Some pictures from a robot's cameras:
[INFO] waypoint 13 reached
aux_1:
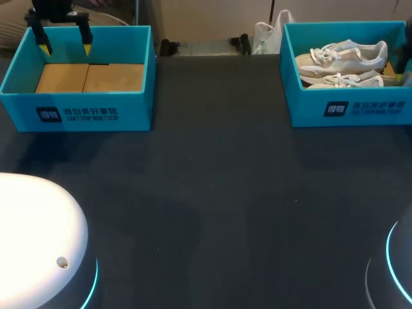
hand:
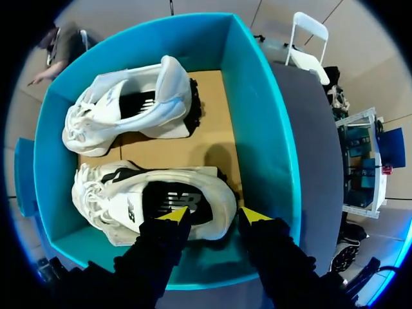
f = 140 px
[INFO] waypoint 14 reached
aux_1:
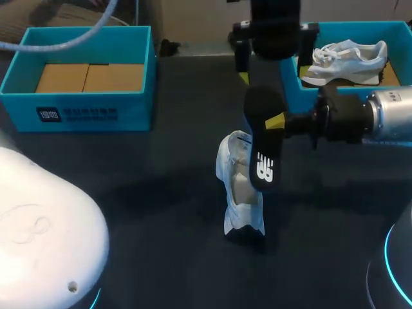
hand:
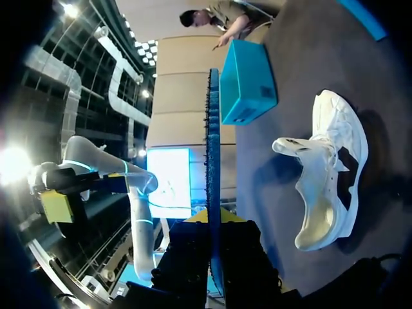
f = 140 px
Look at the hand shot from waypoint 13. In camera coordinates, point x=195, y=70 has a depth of 0.22m.
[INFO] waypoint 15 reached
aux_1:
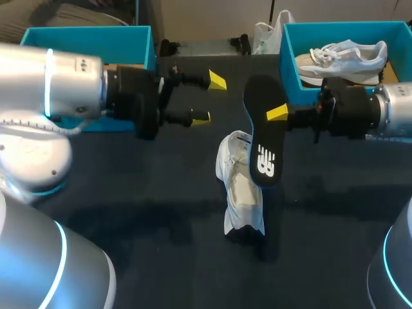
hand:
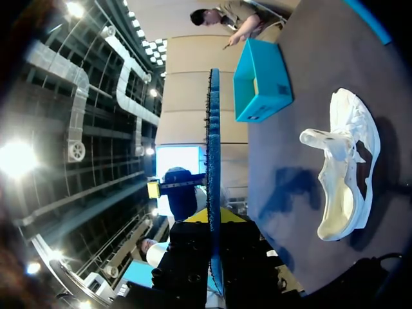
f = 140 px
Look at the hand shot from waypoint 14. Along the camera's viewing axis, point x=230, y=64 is 0.57m out.
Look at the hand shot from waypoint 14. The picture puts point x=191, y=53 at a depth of 1.95m.
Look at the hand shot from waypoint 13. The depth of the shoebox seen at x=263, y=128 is 0.12m.
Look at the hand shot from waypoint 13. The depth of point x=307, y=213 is 0.23m.
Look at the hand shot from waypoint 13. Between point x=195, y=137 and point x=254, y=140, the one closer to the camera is point x=254, y=140.
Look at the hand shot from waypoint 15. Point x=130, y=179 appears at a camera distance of 5.58m.
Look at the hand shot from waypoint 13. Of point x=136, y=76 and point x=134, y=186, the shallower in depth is point x=134, y=186.
